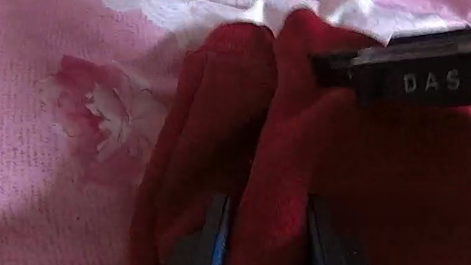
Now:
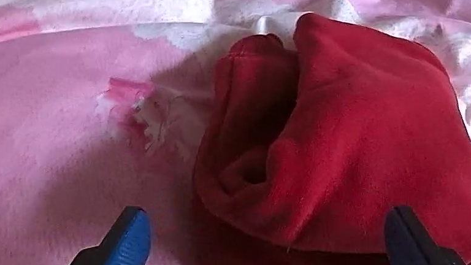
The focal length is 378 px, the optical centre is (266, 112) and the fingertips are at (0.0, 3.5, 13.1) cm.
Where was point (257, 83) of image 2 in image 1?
[231, 89]
